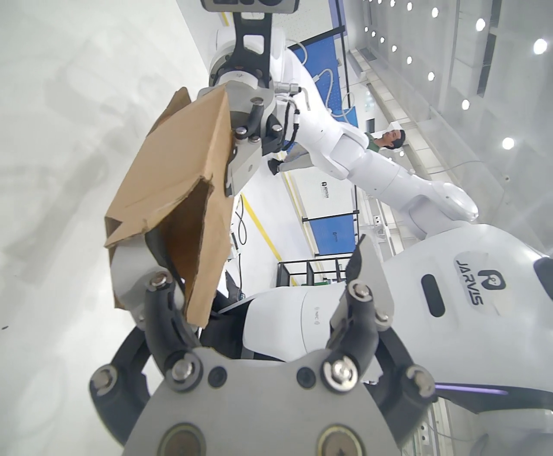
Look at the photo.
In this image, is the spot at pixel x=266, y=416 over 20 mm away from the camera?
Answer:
Yep
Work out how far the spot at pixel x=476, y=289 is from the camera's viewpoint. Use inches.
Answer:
10.6 in
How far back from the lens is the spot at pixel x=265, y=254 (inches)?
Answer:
92.4 in
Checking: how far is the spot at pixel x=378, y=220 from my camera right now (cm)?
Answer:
485.7 cm
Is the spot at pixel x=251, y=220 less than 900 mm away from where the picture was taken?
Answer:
Nope
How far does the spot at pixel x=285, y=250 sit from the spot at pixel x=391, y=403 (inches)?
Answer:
118.3 in
